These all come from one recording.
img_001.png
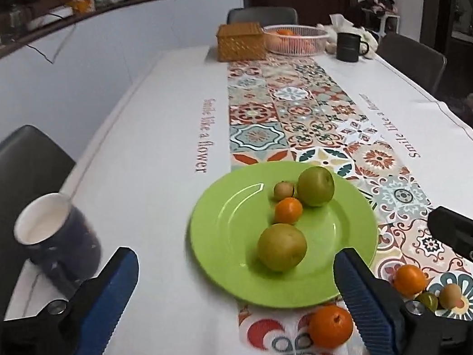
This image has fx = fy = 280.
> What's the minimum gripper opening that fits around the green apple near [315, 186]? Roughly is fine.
I'd put it at 5 centimetres.
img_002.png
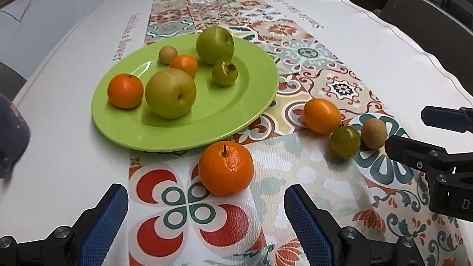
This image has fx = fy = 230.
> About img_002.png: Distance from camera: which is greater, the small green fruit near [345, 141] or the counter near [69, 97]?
The counter is farther.
